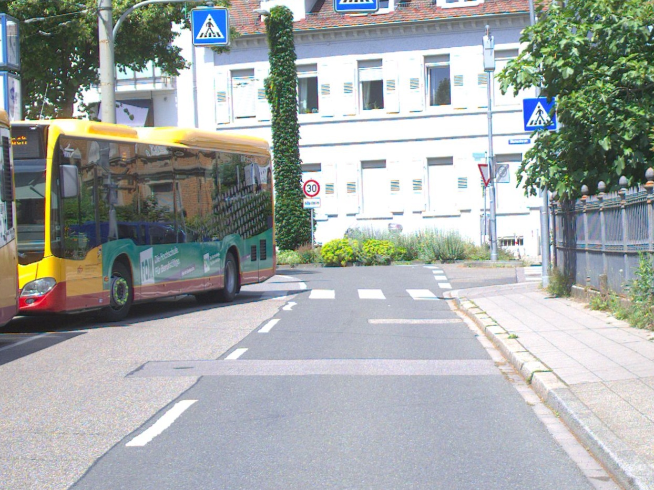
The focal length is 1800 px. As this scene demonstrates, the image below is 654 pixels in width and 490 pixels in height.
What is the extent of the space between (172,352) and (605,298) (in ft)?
25.9

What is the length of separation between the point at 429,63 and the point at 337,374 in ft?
153

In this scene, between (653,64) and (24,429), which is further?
(653,64)

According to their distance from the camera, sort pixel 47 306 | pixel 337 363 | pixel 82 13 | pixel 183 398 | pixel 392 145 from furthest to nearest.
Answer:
pixel 392 145, pixel 82 13, pixel 47 306, pixel 337 363, pixel 183 398

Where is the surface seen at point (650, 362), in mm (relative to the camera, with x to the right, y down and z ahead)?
(2983, 1075, 16539)

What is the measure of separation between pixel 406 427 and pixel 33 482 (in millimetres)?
3455

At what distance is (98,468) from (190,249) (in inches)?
749

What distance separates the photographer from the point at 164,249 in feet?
94.6

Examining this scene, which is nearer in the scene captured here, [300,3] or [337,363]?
[337,363]

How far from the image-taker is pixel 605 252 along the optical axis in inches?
1032

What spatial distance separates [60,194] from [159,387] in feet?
30.4

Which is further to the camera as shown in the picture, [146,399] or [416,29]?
[416,29]

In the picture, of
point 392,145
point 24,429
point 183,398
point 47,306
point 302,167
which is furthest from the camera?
point 392,145

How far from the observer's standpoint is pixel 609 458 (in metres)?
11.5

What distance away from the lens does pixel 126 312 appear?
27.6 meters

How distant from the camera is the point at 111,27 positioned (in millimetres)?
42844

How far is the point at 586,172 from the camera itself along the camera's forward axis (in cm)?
2812

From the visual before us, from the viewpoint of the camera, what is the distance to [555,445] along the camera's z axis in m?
12.0

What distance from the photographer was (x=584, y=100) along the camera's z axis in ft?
88.2

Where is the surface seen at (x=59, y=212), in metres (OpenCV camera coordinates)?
(-3.86, -0.47, 26.17)

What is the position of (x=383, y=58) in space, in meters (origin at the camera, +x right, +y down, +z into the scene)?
(2.03, -6.67, 64.59)

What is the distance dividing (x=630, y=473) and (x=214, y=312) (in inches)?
765

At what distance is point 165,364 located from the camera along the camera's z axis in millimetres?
19221
